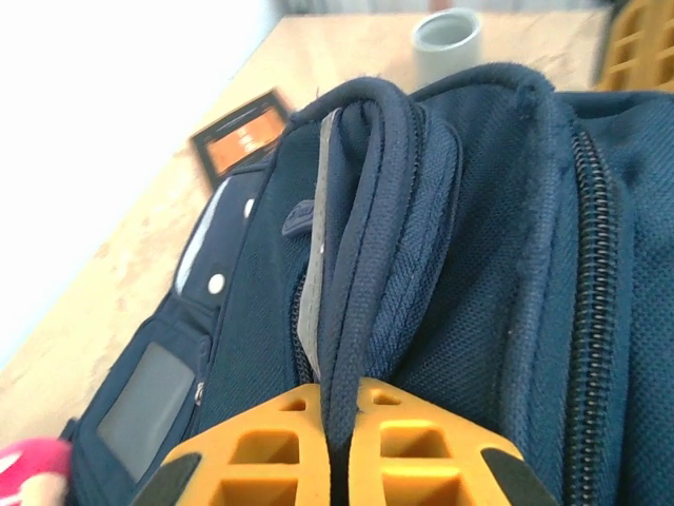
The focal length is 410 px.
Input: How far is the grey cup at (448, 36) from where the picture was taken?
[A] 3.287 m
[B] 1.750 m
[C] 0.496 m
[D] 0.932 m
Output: C
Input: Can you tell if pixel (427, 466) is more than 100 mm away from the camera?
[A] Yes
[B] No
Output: B
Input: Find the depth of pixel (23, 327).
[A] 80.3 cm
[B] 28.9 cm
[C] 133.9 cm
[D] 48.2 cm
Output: D
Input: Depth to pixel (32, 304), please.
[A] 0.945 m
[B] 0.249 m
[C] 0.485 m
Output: C
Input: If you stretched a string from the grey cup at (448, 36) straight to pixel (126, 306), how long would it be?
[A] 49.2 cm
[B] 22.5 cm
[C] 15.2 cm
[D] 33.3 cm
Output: A
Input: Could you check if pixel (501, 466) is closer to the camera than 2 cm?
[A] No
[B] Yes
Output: A
